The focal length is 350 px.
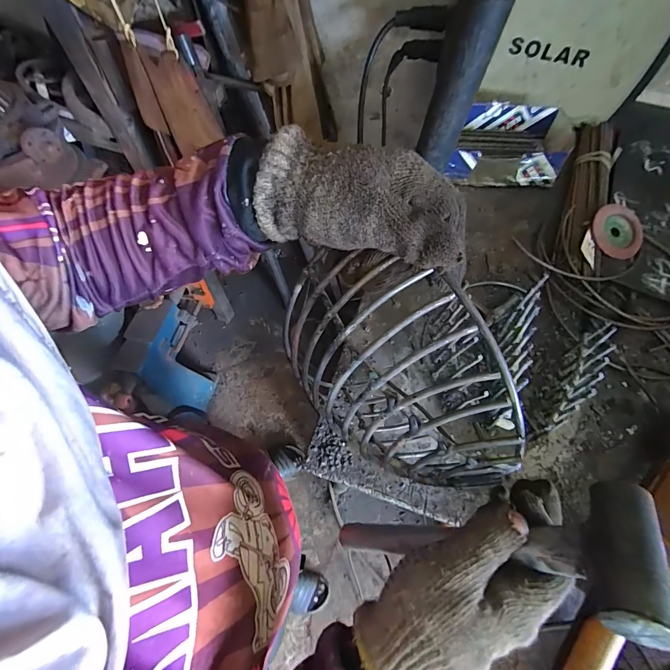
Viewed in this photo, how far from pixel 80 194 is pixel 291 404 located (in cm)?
119.5

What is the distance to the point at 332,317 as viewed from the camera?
9.84 inches

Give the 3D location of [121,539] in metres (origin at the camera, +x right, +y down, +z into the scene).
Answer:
(-0.105, 0.101, 0.174)

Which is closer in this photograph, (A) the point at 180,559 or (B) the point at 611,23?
(A) the point at 180,559

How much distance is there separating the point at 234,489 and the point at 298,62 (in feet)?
2.942

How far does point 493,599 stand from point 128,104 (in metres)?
0.944

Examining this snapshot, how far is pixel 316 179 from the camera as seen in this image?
0.214 meters

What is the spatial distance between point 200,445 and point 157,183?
21.1 centimetres

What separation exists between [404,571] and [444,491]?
7.54 inches

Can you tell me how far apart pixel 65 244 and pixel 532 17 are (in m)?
0.743

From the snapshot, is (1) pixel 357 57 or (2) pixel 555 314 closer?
(2) pixel 555 314

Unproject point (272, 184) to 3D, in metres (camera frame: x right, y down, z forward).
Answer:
(-0.040, -0.096, 0.225)

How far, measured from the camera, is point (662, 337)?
1.628 feet

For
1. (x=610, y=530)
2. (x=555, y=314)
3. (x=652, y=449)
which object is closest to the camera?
(x=610, y=530)

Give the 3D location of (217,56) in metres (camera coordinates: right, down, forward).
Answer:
(-0.303, -0.715, 0.908)

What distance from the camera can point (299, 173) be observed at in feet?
0.720

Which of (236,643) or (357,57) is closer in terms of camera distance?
(236,643)

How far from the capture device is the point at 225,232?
9.96 inches

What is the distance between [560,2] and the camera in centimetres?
54.2

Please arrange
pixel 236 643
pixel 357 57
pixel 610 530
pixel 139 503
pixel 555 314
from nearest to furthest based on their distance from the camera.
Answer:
pixel 610 530 < pixel 139 503 < pixel 236 643 < pixel 555 314 < pixel 357 57

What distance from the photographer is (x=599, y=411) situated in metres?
0.450

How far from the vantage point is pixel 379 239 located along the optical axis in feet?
0.715

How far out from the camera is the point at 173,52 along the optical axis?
0.642 meters
